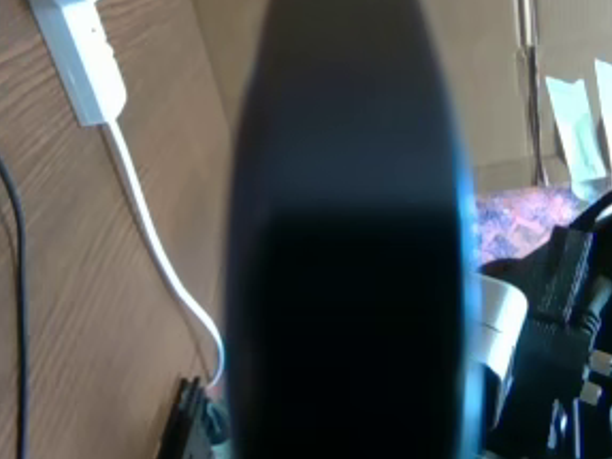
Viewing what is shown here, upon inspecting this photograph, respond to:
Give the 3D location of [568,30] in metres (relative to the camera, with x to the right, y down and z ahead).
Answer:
(0.353, -0.266, 0.892)

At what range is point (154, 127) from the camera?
0.739 m

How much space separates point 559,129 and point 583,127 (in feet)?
0.110

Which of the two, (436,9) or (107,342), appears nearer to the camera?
(107,342)

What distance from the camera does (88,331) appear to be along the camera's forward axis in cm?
55.9

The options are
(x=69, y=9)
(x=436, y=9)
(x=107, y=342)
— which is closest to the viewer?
(x=69, y=9)

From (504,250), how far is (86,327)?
2.378 feet

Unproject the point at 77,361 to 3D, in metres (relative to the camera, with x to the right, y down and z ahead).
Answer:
(-0.169, 0.097, 0.536)

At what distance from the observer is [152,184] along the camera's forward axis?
2.339 feet

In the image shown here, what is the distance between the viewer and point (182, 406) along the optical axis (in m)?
0.706

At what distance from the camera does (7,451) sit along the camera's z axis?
446 mm

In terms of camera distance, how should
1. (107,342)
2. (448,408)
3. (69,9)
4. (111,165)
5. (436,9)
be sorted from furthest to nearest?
1. (436,9)
2. (111,165)
3. (107,342)
4. (69,9)
5. (448,408)

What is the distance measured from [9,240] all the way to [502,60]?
0.690 meters

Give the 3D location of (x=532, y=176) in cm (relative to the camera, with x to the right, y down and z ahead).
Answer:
(33.9, -8.0, 101.5)

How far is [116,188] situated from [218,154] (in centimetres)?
32.2

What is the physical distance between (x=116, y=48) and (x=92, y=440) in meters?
0.355

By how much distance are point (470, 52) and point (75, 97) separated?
55.7cm

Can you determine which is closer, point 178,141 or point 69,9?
point 69,9

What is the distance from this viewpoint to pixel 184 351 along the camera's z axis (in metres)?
0.744

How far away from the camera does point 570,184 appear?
1.019 meters

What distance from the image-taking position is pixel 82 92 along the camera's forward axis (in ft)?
1.857

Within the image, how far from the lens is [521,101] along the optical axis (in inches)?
37.50
